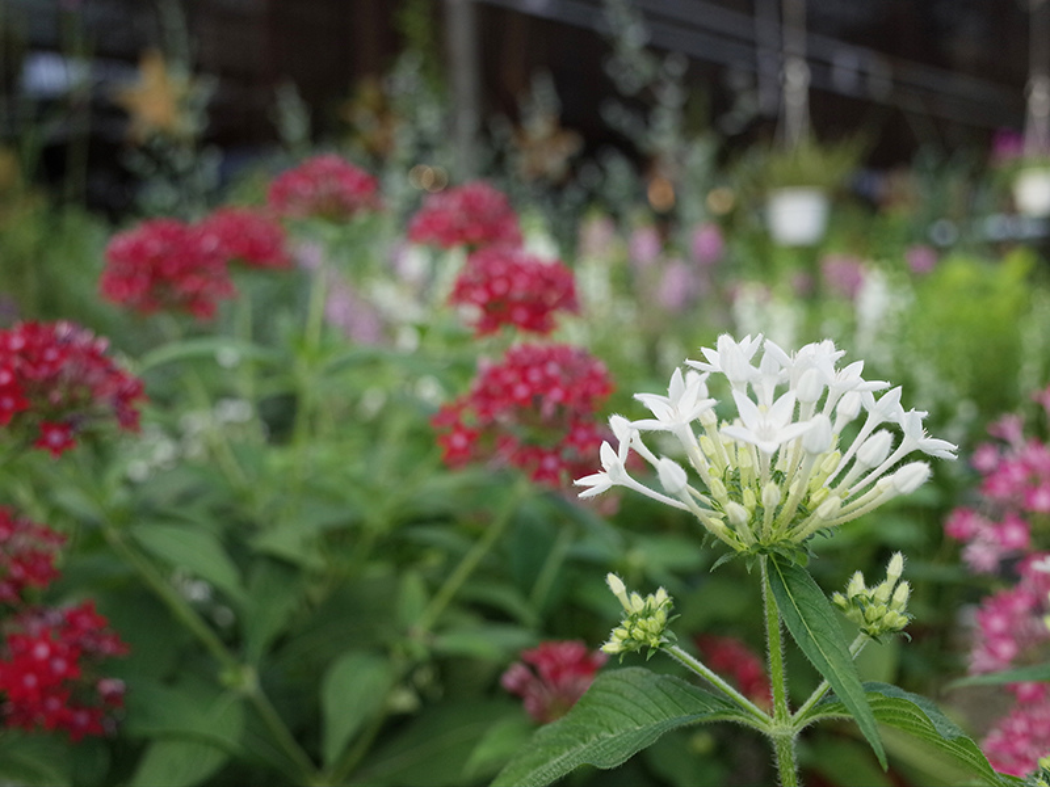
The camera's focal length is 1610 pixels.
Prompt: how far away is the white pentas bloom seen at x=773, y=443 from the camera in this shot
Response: 367 mm

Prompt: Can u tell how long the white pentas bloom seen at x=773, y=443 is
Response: 85 mm

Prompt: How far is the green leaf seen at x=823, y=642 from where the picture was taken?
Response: 376 mm

